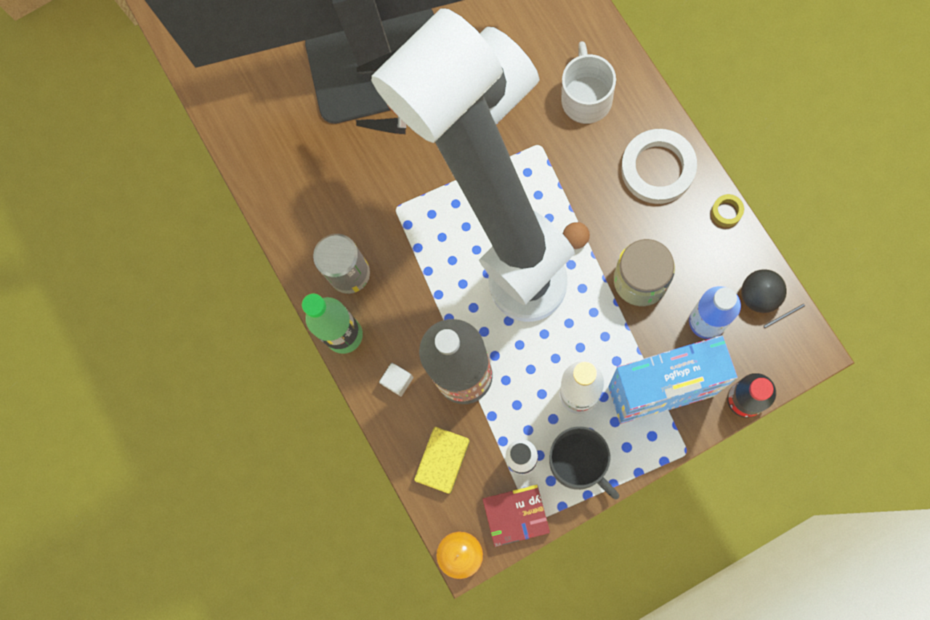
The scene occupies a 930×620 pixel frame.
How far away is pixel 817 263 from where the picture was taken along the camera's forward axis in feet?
8.304

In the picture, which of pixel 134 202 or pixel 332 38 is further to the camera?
pixel 134 202

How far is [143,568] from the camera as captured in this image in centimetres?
250.0

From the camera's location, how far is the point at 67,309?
2641 millimetres

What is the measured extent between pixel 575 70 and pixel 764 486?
118.3cm

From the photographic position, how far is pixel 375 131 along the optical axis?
5.739 feet

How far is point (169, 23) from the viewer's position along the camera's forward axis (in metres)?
1.495

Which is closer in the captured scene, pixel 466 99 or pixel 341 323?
pixel 466 99

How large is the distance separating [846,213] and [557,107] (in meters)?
1.115

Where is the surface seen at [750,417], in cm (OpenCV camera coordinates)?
(42.7, 16.1, 161.0)

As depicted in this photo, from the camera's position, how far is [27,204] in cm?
270.4

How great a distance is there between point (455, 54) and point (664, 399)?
58.8 centimetres

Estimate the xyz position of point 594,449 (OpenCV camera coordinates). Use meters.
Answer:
(0.195, 0.209, 1.618)

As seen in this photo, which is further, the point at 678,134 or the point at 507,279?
the point at 678,134

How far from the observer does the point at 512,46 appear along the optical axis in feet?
4.179

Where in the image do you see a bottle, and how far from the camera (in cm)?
(522, 457), 149.8 cm

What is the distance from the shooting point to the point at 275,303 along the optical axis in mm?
2606

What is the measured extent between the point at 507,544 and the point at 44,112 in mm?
1830
